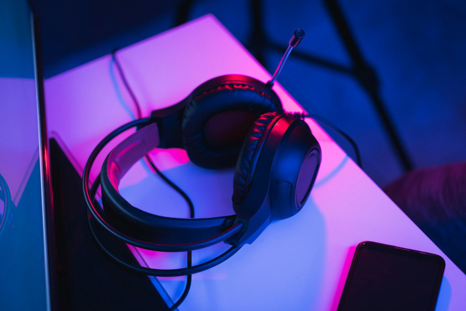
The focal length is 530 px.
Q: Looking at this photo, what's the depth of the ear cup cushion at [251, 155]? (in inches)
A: around 17.8 in
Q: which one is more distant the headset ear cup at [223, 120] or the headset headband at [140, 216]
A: the headset ear cup
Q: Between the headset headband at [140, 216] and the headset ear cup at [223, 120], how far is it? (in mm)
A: around 134 mm
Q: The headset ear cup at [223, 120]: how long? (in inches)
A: around 3.9 in
